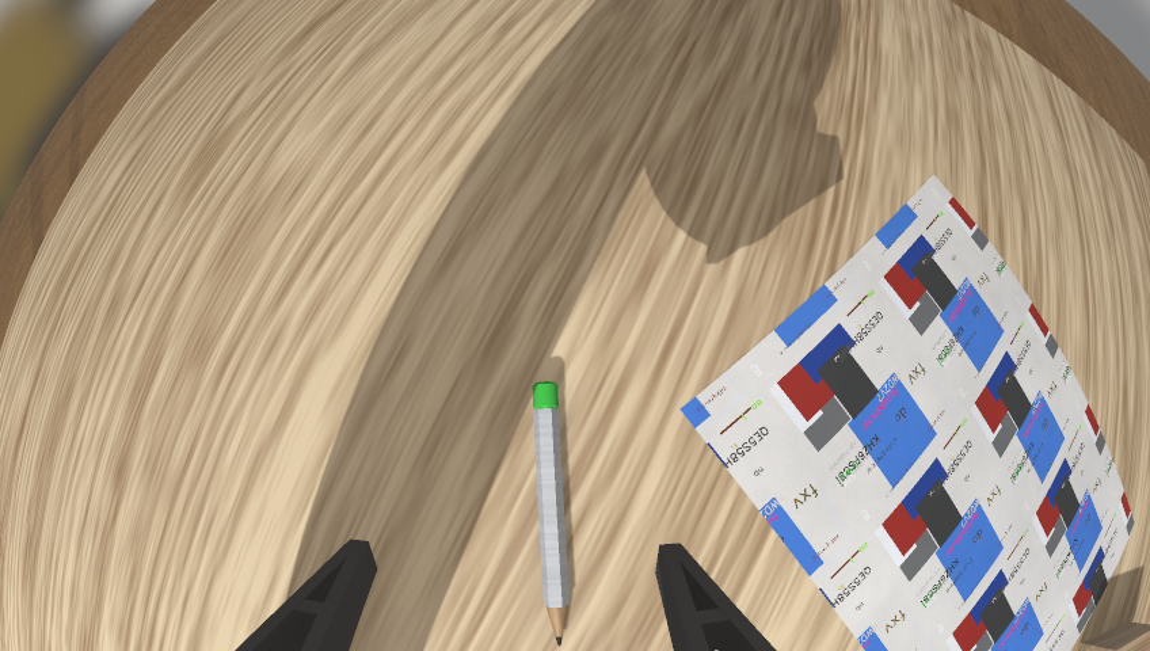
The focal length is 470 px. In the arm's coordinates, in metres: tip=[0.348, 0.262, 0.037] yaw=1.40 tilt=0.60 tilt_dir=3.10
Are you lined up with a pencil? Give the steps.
Pencil: pixel (551, 505)
Where the gripper would land if it went straight down: (548, 523)
Error right in the image ≈ 0.001 m
Error up in the image ≈ 0.007 m
Image right, in the arm's axes = (cos(yaw), sin(yaw)) = (cos(1.40), sin(1.40)) = (0.170, 0.985)
Image up, in the arm's axes = (-sin(yaw), cos(yaw)) = (-0.985, 0.170)
Move = error right × image right + error up × image up = 0.001 × (0.170, 0.985) + 0.007 × (-0.985, 0.170) = (-0.007, 0.002) m
New position = tip + move = (0.348, 0.262) + (-0.007, 0.002) = (0.341, 0.264) m
Distance to move = √((-0.007)² + 0.002²) = 0.007 m
Lined up (within 0.02 m)? 0.007 < 0.02, so yes
